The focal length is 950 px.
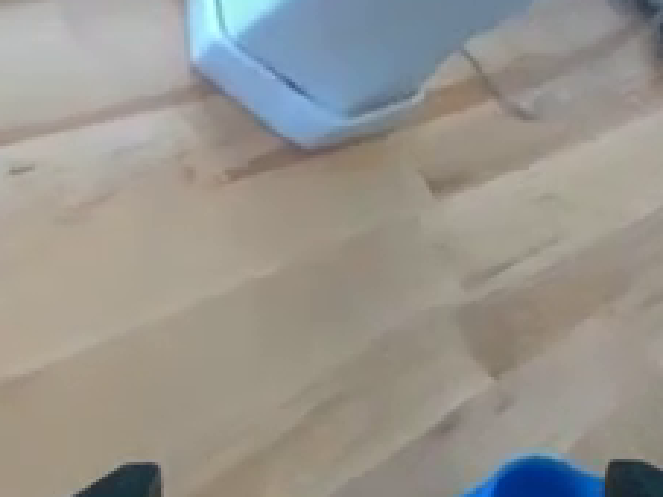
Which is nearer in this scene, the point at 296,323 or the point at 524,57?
the point at 296,323

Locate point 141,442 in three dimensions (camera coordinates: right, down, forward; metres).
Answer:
(-0.067, 0.068, 0.327)

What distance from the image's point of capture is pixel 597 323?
502mm

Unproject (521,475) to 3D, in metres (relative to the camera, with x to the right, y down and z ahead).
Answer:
(0.073, 0.087, 0.358)

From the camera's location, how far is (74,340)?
335mm

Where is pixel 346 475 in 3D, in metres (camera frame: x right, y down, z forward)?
(0.006, 0.089, 0.365)

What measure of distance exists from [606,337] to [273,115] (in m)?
0.210

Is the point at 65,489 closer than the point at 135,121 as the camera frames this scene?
Yes

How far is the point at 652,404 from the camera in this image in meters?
0.489

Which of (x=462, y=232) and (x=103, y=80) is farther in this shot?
(x=462, y=232)

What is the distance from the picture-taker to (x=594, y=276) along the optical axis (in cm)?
52.1

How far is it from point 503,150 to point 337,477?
246 mm

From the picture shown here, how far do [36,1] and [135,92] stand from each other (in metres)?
0.057

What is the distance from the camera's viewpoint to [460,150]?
1.697 ft

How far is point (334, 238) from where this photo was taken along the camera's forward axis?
0.434 m

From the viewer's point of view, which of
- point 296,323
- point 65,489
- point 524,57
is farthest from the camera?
point 524,57

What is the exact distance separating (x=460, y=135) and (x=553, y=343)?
0.127 meters

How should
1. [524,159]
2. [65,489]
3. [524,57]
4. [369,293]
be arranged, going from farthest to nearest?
[524,57]
[524,159]
[369,293]
[65,489]

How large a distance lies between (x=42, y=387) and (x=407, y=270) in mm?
189

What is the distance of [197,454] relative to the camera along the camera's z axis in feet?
1.101

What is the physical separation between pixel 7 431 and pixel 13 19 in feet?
0.610

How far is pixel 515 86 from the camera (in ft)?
1.905

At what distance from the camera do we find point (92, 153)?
0.386 metres
